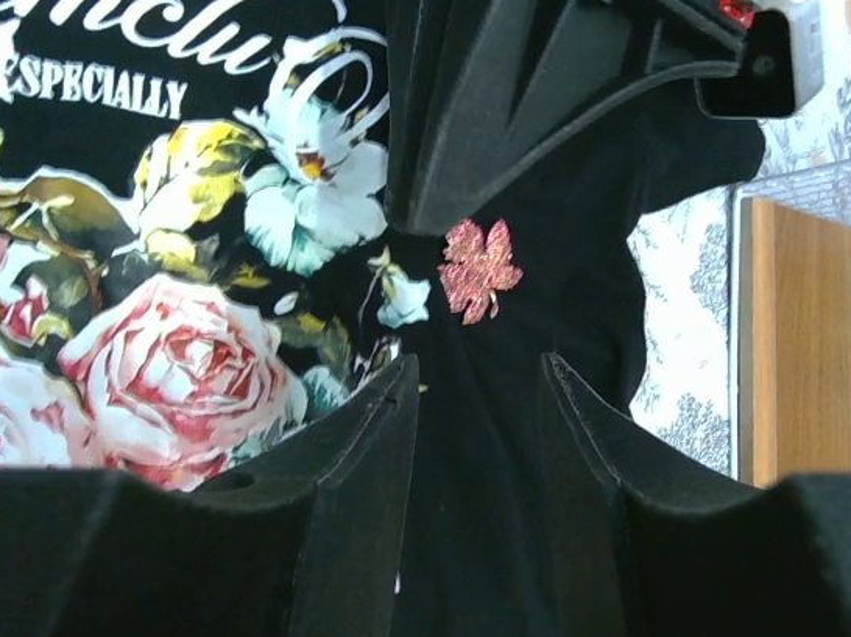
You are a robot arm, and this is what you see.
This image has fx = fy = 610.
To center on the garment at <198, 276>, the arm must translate left.
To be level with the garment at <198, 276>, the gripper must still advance 0.044 m.
